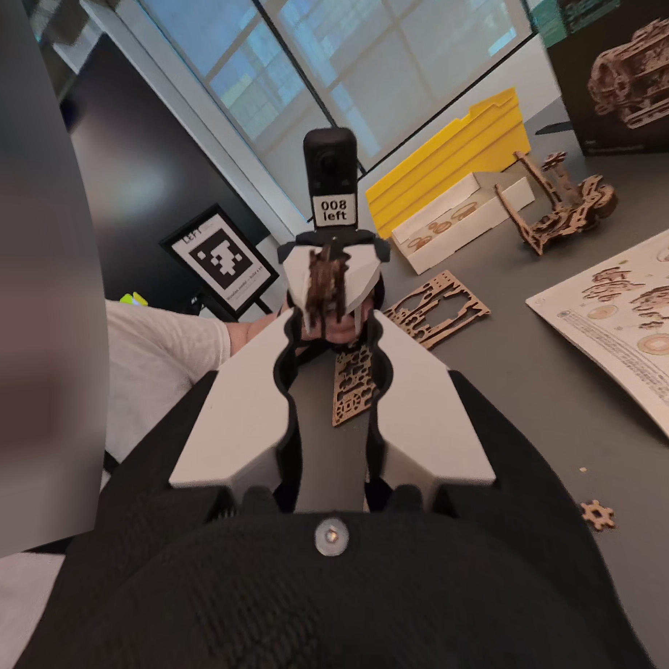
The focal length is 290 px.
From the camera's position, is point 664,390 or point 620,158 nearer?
point 664,390

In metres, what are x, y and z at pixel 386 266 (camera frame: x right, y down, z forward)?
(0.095, -0.124, 0.540)

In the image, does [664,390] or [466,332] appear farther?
[466,332]

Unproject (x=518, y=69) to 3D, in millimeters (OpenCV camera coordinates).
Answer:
(1397, -2019, 2213)

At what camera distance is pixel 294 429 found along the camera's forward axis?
0.246ft

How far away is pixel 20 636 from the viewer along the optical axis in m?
0.200

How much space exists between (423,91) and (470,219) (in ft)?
9.040

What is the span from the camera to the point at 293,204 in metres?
2.799

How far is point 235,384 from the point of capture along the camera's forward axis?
0.287ft

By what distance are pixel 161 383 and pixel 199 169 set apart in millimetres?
1376

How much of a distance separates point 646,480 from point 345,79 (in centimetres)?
308.1

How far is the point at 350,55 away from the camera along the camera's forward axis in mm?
2289

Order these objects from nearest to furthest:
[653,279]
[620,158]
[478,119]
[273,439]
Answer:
[273,439], [653,279], [620,158], [478,119]

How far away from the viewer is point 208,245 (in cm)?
92.9

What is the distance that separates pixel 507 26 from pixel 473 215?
299.2 centimetres

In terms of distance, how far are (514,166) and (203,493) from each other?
63.6 cm

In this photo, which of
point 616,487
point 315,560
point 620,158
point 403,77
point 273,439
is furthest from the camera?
point 403,77

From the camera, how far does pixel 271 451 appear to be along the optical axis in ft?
0.226

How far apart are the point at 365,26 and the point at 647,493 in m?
3.174

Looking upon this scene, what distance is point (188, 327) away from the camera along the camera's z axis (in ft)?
1.453

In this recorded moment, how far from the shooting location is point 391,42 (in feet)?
7.345

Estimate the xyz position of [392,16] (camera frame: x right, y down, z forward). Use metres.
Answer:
(0.429, -2.367, 2.173)

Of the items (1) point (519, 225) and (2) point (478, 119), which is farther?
(2) point (478, 119)
